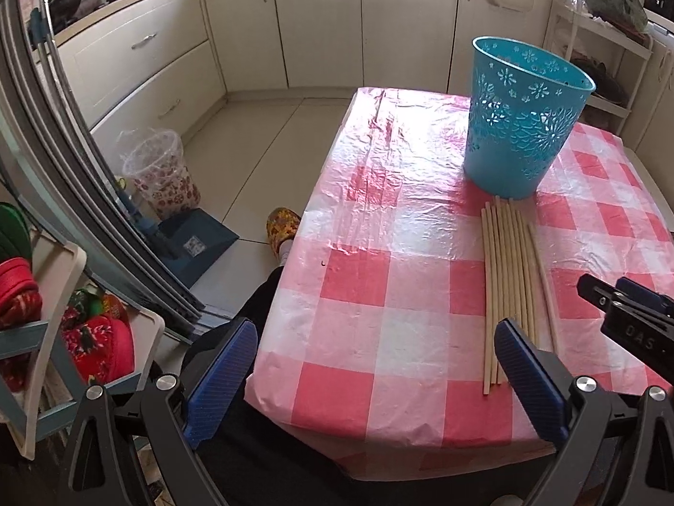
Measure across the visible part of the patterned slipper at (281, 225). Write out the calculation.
Physical size ~ 10.5 cm
Edges: (269, 242), (293, 211)
Apparent size = sqrt((293 - 269)**2 + (242 - 211)**2) = 39 px
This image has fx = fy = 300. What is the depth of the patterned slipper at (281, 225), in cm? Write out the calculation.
Distance = focal length * physical size / apparent size = 300 * 10.5 / 39 = 80.8 cm
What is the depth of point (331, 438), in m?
0.184
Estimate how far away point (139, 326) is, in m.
0.301
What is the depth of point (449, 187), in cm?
32.7
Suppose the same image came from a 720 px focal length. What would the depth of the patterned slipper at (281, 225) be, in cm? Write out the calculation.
Distance = focal length * physical size / apparent size = 720 * 10.5 / 39 = 193.8 cm
